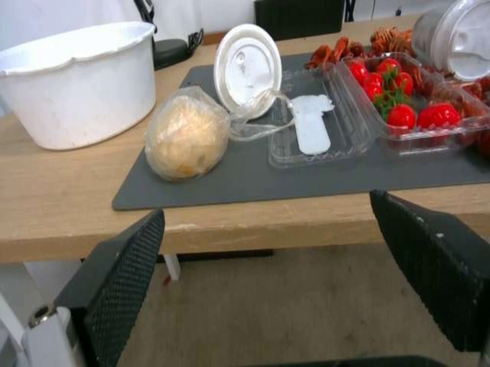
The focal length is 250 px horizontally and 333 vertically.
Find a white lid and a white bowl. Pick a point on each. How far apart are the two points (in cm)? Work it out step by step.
White lid: at (247, 61), depth ~ 31.6 cm
White bowl: at (77, 87), depth ~ 30.7 cm
Offset in the image plane ~ 21.5 cm
Depth offset = 31.6 - 30.7 = 0.9 cm
Total distance = sqrt(offset in the image plane**2 + depth offset**2) = sqrt(21.5**2 + 0.9**2) = 21.5 cm
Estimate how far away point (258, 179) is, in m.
0.252
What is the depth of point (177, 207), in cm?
24.1
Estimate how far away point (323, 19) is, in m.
0.640
